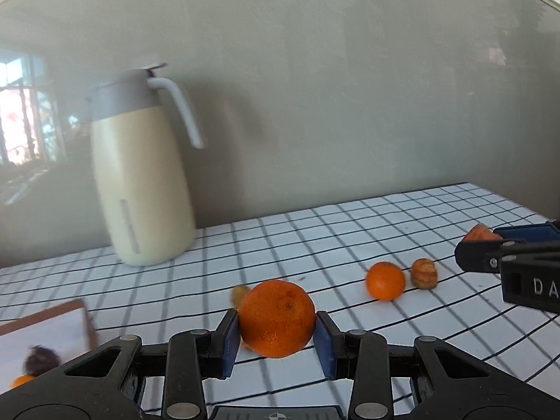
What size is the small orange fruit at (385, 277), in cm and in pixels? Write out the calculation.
Real size ≈ 4.0 cm
Opposite edges: (385, 261), (385, 300)
Apparent size = 300 - 261 = 39 px
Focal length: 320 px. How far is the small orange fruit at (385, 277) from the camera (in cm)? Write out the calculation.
Distance from the camera = focal length * real size / apparent size = 320 * 4.0 / 39 = 32.8 cm
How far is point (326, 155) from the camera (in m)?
0.59
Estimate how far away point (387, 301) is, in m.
0.32
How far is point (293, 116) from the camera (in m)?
0.55
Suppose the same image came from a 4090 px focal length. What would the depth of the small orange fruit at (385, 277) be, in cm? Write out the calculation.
Distance from the camera = focal length * real size / apparent size = 4090 * 4.0 / 39 = 419.5 cm
